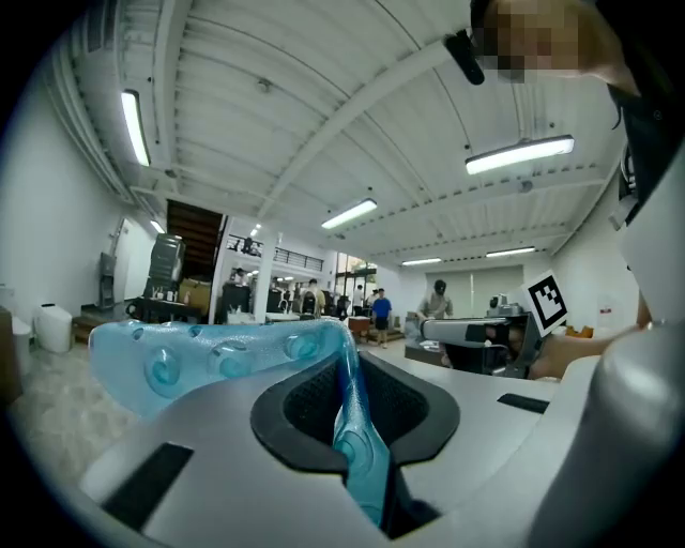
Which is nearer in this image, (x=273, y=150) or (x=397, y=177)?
(x=273, y=150)

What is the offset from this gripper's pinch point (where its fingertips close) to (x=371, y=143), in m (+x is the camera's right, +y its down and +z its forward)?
(0.260, -1.490, 1.403)

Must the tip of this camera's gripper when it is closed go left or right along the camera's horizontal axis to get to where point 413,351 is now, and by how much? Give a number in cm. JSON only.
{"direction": "right", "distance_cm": 73.9}

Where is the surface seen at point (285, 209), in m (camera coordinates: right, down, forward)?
(-1.275, -1.300, 3.058)

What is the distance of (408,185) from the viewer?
6.933ft

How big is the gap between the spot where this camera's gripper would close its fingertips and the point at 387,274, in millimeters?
6616

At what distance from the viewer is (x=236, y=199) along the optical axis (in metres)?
2.634

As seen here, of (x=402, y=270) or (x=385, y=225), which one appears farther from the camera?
(x=402, y=270)

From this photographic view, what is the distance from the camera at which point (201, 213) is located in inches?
106.61

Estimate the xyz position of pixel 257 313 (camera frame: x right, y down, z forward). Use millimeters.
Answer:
(-1779, 796, 2899)

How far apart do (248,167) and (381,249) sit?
403.5 centimetres

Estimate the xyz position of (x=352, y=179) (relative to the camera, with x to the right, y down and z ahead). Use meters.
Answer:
(0.070, -1.342, 2.129)

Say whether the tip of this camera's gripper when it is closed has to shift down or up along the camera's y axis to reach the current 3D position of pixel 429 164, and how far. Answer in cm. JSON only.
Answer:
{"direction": "up", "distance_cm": 139.6}

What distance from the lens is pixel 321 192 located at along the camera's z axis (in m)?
2.481

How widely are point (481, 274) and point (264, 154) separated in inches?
257.02

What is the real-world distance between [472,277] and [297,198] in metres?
5.850

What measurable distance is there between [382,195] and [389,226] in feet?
2.365

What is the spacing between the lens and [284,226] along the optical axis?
11.475 ft

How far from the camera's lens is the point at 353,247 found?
16.127ft

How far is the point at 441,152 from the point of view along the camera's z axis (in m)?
1.441

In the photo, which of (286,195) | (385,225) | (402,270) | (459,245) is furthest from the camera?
(402,270)

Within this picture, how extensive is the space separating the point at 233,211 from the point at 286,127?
6.993 feet

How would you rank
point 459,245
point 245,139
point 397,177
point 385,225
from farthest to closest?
point 459,245
point 385,225
point 397,177
point 245,139

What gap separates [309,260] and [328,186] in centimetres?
404.1

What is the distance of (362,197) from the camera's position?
254.8cm

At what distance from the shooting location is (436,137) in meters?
1.277
